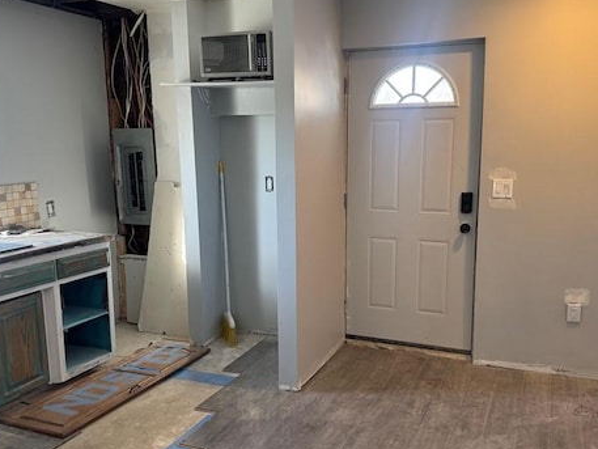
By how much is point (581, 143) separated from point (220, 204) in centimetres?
255

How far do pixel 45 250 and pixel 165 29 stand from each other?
205 cm

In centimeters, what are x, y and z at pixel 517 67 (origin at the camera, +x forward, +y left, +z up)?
(339, -133, 95)

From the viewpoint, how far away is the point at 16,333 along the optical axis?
325 centimetres

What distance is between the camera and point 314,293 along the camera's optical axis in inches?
142

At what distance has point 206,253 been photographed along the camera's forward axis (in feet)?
13.9

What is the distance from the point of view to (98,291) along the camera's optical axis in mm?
3856

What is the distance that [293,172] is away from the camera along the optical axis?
3.25m

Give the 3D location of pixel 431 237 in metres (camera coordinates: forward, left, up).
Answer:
(3.85, -0.92, -0.09)

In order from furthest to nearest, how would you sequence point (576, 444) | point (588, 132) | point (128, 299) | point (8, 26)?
1. point (128, 299)
2. point (8, 26)
3. point (588, 132)
4. point (576, 444)

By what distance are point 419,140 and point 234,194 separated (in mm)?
1479

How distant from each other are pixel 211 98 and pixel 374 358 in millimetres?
2241

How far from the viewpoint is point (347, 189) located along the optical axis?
405 centimetres

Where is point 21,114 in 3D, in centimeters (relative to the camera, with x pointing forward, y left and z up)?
(401, 195, 77)

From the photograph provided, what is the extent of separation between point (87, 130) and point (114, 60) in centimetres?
63

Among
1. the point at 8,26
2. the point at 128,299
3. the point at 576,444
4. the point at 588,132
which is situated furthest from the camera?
the point at 128,299

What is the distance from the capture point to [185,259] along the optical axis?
175 inches

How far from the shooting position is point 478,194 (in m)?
3.64

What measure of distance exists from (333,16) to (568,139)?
1.67 m

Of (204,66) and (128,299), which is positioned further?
(128,299)

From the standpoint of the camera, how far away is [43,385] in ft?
11.3

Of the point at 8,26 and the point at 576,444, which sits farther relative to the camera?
the point at 8,26

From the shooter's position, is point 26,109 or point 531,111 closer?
point 531,111
